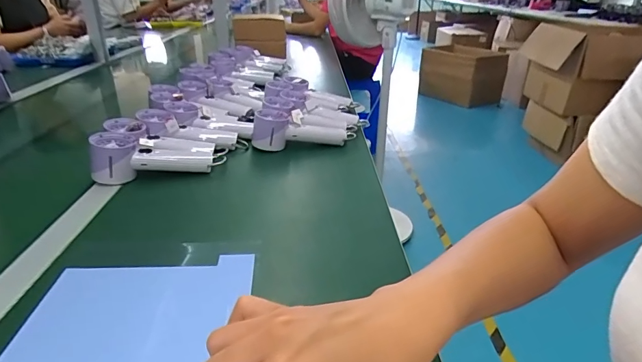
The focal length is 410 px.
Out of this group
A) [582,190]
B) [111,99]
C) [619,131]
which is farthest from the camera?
[111,99]

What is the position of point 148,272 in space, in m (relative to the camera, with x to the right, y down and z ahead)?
(-0.186, 0.098, 0.439)

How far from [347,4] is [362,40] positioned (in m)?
0.149

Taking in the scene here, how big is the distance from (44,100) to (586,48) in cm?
240.4

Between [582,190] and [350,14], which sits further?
[350,14]

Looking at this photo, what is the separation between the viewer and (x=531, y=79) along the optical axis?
2.469 meters

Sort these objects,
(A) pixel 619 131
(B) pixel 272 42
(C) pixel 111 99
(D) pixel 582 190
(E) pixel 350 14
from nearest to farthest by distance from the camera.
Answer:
(A) pixel 619 131 → (D) pixel 582 190 → (C) pixel 111 99 → (E) pixel 350 14 → (B) pixel 272 42

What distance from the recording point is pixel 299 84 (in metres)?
0.977

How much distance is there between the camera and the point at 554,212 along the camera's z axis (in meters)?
0.342

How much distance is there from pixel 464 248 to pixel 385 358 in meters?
0.142

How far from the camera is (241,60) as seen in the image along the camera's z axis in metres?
1.257

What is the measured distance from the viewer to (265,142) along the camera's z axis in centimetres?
73.6

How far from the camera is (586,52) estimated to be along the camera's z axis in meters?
2.084

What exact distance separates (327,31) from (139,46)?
1.023 metres

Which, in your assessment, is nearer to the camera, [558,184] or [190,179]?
[558,184]

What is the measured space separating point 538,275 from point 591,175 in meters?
0.089

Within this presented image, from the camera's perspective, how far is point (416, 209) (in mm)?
1918

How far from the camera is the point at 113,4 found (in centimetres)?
248.9

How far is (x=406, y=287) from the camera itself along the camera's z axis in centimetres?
27.1

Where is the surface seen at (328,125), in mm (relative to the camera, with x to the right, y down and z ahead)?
(14, -109, 806)

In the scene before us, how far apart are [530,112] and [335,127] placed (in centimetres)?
213.9

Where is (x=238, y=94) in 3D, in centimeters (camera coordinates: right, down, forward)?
(-19.0, -19.8, 94.4)

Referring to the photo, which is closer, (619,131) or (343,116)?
(619,131)
